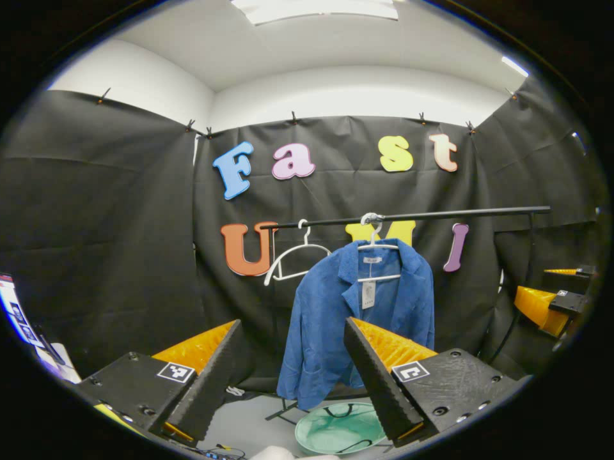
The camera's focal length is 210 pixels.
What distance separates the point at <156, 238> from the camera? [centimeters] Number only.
74.8
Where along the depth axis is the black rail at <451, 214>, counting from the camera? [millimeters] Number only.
392
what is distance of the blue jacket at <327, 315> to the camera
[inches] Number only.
17.8
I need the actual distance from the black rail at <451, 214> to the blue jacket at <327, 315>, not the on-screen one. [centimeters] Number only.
40.2
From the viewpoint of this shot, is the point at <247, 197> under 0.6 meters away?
No
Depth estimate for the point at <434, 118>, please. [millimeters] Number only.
890
